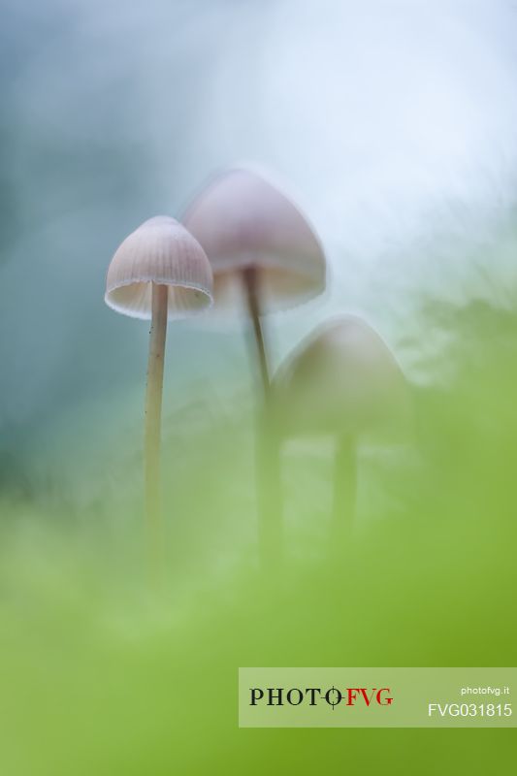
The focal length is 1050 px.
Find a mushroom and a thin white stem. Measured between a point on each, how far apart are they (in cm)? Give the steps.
Mushroom: pixel (259, 281), depth ≈ 14.3 cm
Thin white stem: pixel (154, 423), depth ≈ 12.4 cm
Offset in the image plane ≈ 2.2 cm
Depth offset = 14.3 - 12.4 = 1.9 cm
Total distance = sqrt(offset in the image plane^2 + depth offset^2) = sqrt(2.2^2 + 1.9^2) = 2.9 cm
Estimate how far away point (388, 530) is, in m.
0.079
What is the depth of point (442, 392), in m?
0.083
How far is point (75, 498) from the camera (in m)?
0.131
